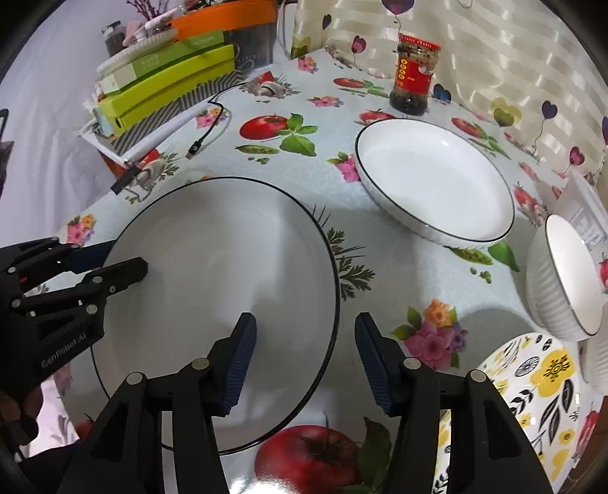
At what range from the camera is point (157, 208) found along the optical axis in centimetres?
15.1

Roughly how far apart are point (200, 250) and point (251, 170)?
0.358 feet

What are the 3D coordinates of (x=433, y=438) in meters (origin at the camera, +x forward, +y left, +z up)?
(0.040, -0.034, -0.047)

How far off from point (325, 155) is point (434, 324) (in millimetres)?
195

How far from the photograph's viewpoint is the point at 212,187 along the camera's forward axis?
0.156 meters

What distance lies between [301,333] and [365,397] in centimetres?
5.9

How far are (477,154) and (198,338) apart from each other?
33.1 cm

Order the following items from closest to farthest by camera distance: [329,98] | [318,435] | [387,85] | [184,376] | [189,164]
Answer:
1. [184,376]
2. [318,435]
3. [189,164]
4. [329,98]
5. [387,85]

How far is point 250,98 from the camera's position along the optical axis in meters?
0.324

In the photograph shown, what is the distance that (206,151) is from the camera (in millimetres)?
253

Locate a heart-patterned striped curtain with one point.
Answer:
(494,57)

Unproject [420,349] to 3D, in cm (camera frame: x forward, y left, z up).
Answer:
(13.5, -7.9, -6.2)

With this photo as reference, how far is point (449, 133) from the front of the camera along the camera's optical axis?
0.701ft

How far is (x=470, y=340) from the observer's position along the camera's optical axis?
0.134m

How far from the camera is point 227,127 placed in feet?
0.923

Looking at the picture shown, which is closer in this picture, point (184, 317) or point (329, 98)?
point (184, 317)

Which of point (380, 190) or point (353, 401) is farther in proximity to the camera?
point (380, 190)

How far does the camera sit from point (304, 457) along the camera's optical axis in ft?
0.344
